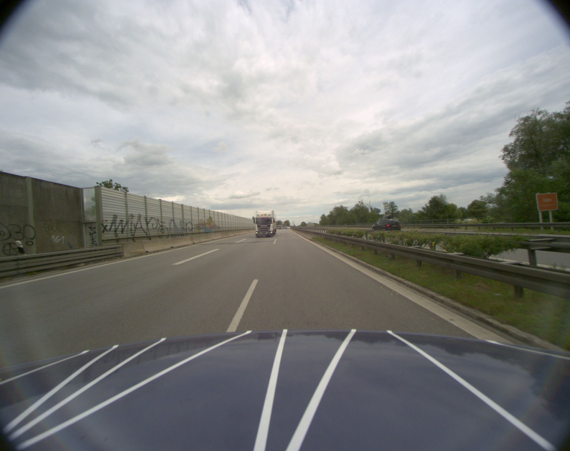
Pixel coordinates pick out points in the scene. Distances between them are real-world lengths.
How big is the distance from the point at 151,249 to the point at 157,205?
5.01m

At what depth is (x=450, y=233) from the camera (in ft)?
58.2

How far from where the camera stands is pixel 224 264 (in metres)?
9.11

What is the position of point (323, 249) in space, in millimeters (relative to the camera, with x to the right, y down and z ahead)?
(2549, 1585, 13555)

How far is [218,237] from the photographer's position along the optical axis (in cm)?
2844

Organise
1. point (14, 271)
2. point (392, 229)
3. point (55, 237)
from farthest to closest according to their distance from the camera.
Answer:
point (392, 229) > point (55, 237) > point (14, 271)

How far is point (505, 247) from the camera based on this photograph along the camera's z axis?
431cm

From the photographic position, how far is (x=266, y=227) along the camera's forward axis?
28.2m

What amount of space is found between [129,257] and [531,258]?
1634cm

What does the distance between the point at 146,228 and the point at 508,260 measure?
19.3 m

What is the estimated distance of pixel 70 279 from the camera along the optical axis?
24.3 ft

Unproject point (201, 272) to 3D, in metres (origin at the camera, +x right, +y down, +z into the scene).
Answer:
(-3.15, 1.79, 7.65)

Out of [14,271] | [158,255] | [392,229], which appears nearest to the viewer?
[14,271]

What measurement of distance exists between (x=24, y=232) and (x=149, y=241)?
704 cm

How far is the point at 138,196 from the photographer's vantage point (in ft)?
49.7

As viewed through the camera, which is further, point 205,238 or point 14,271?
point 205,238

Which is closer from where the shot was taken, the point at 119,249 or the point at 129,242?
the point at 119,249

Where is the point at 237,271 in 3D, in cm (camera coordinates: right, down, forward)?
(-180, 174, 768)

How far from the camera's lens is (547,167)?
28372 millimetres

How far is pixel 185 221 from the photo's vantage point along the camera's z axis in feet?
72.5

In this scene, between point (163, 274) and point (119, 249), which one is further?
point (119, 249)

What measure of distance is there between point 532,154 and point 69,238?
55.7 meters

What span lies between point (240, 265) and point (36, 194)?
10433mm
